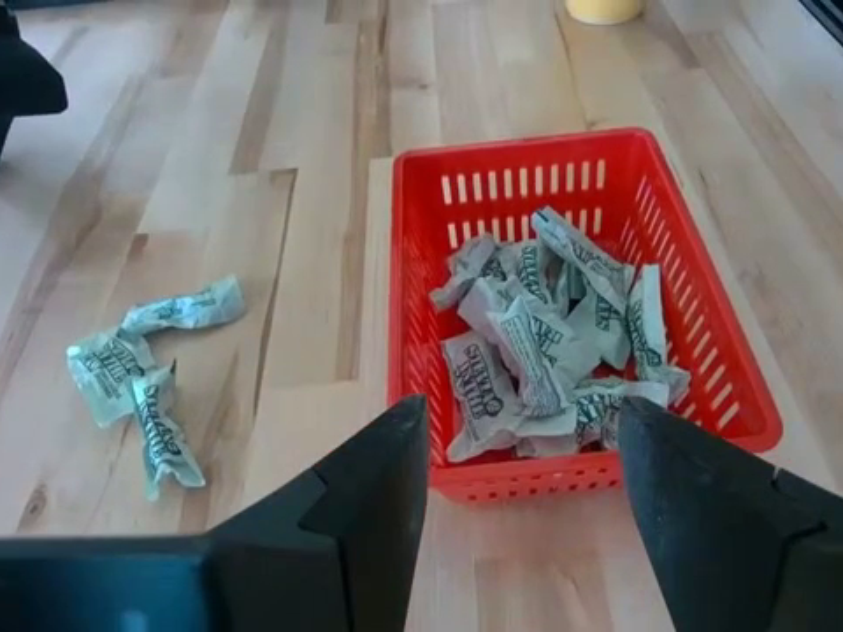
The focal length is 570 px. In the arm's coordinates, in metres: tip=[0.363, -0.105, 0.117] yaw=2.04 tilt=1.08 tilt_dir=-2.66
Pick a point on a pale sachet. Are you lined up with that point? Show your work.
Pale sachet: pixel (209, 308)
Going straight down, the gripper lands at: (514, 596)
Offset right in the picture ≈ -0.137 m
Offset up in the picture ≈ 0.124 m
Picture right, in the arm's axes = (cos(yaw), sin(yaw)) = (cos(2.04), sin(2.04)) = (-0.452, 0.892)
Picture up, in the arm's axes = (-sin(yaw), cos(yaw)) = (-0.892, -0.452)
Move = offset right · picture right + offset up · picture up = -0.137 · (-0.452, 0.892) + 0.124 · (-0.892, -0.452) = (-0.049, -0.178) m
Goal = tip + move = (0.363, -0.105) + (-0.049, -0.178) = (0.314, -0.283) m
Length of the move = √((-0.049)² + (-0.178)²) = 0.185 m
Lined up (within 0.02 m)? 0.185 ≥ 0.02, so no
